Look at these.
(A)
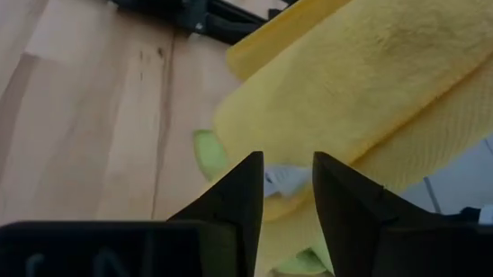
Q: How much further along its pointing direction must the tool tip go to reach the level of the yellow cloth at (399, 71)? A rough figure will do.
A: 3 centimetres in the pointing direction.
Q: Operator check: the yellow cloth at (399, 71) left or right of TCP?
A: I'm going with right.
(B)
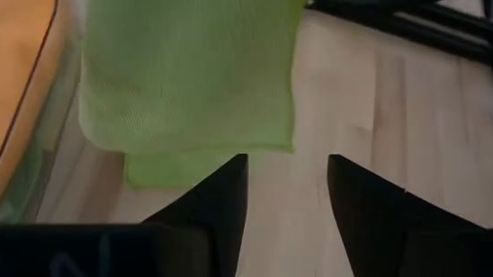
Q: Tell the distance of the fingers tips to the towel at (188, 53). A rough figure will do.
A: My estimate: 8 centimetres.
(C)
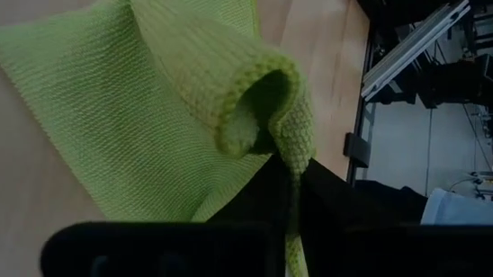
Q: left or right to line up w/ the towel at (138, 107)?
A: From what I can see, left.
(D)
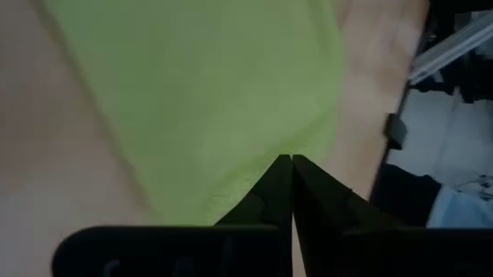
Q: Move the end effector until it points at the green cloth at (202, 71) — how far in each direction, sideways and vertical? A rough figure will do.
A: 4 centimetres to the left and 3 centimetres up in the tool frame.
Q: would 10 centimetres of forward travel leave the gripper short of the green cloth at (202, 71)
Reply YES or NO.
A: NO.
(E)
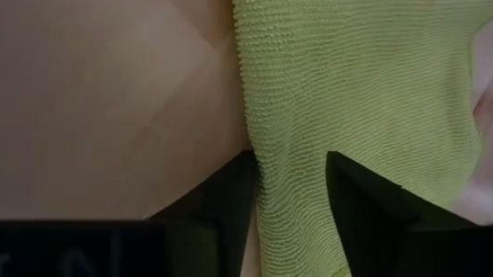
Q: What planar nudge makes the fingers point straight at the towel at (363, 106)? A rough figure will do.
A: That's 4 centimetres to the right and 1 centimetre up.
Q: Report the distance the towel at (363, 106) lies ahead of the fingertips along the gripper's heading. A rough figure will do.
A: Around 3 centimetres to go.
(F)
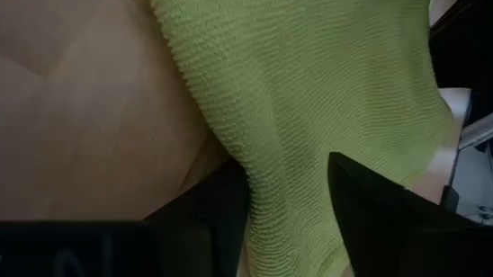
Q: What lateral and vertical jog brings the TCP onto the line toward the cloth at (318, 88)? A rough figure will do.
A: 1 centimetre to the right and 2 centimetres up in the tool frame.
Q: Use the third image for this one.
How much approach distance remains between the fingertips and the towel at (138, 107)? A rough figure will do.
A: 5 centimetres or so.
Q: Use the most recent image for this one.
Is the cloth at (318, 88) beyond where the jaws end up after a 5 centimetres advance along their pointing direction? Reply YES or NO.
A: NO.
